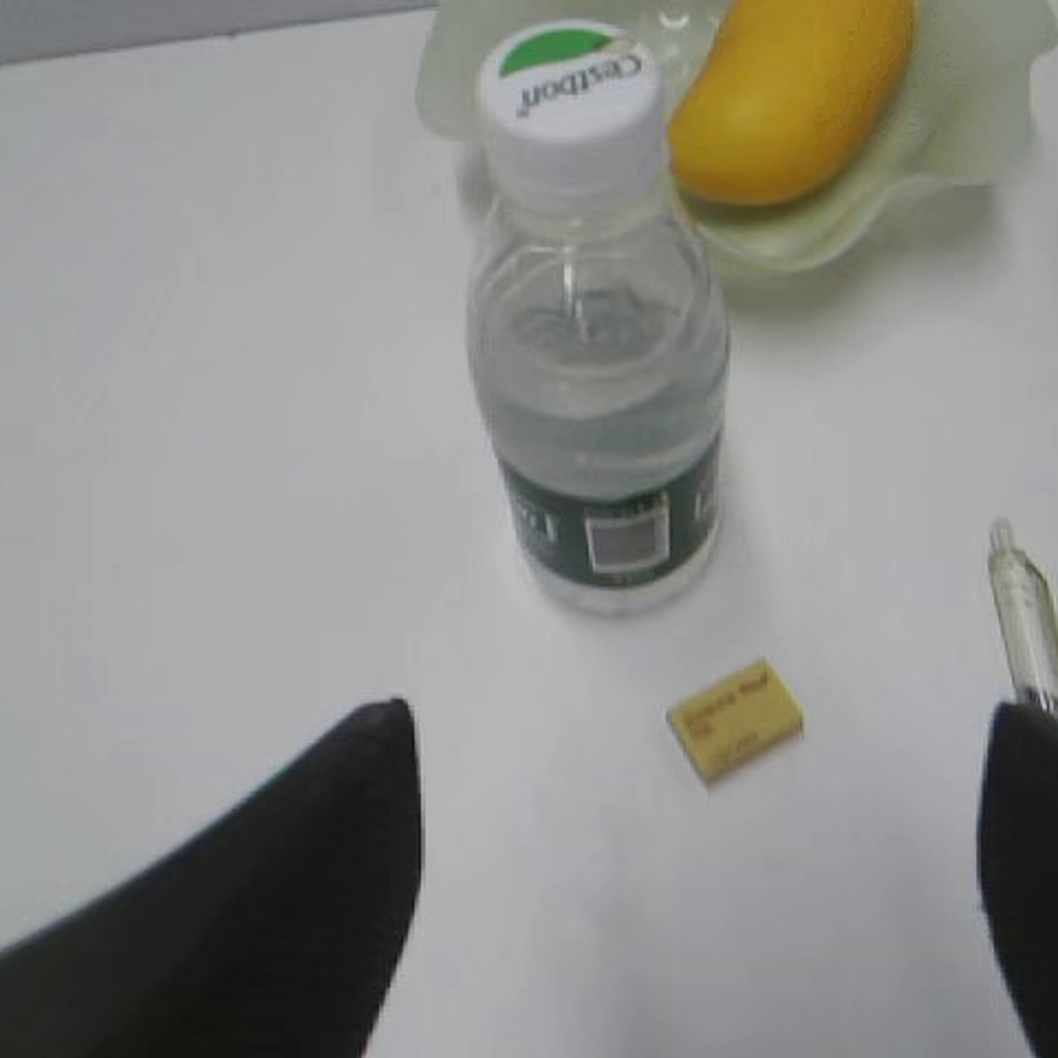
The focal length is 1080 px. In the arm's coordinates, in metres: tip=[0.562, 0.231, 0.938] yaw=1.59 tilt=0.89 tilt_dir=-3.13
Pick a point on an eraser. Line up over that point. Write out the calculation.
Eraser: pixel (739, 717)
Going straight down, the gripper lands at: (676, 967)
Error right in the picture ~ 0.016 m
Error up in the picture ~ 0.060 m
Picture right, in the arm's axes = (cos(yaw), sin(yaw)) = (cos(1.59), sin(1.59)) = (-0.019, 1.000)
Picture up, in the arm's axes = (-sin(yaw), cos(yaw)) = (-1.000, -0.019)
Move = error right * picture right + error up * picture up = 0.016 * (-0.019, 1.000) + 0.060 * (-1.000, -0.019) = (-0.060, 0.015) m
Target = tip + move = (0.562, 0.231) + (-0.060, 0.015) = (0.502, 0.246) m
Length of the move = sqrt((-0.060)**2 + 0.015**2) = 0.062 m
Lined up before moving (within 0.02 m)? 0.062 >= 0.02, so no
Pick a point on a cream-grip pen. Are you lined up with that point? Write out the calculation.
Cream-grip pen: pixel (1017, 585)
Going straight down, the gripper lands at: (676, 967)
Error right in the picture ~ 0.096 m
Error up in the picture ~ 0.099 m
Picture right, in the arm's axes = (cos(yaw), sin(yaw)) = (cos(1.59), sin(1.59)) = (-0.019, 1.000)
Picture up, in the arm's axes = (-sin(yaw), cos(yaw)) = (-1.000, -0.019)
Move = error right * picture right + error up * picture up = 0.096 * (-0.019, 1.000) + 0.099 * (-1.000, -0.019) = (-0.101, 0.094) m
Target = tip + move = (0.562, 0.231) + (-0.101, 0.094) = (0.461, 0.325) m
Length of the move = sqrt((-0.101)**2 + 0.094**2) = 0.138 m
Lined up (within 0.02 m)? 0.138 >= 0.02, so no
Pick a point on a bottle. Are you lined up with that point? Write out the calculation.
Bottle: pixel (596, 314)
Going straight down, the gripper lands at: (676, 967)
Error right in the picture ~ -0.017 m
Error up in the picture ~ 0.103 m
Picture right, in the arm's axes = (cos(yaw), sin(yaw)) = (cos(1.59), sin(1.59)) = (-0.019, 1.000)
Picture up, in the arm's axes = (-sin(yaw), cos(yaw)) = (-1.000, -0.019)
Move = error right * picture right + error up * picture up = -0.017 * (-0.019, 1.000) + 0.103 * (-1.000, -0.019) = (-0.103, -0.019) m
Target = tip + move = (0.562, 0.231) + (-0.103, -0.019) = (0.459, 0.212) m
Length of the move = sqrt((-0.103)**2 + (-0.019)**2) = 0.105 m
Lined up (within 0.02 m)? 0.105 >= 0.02, so no
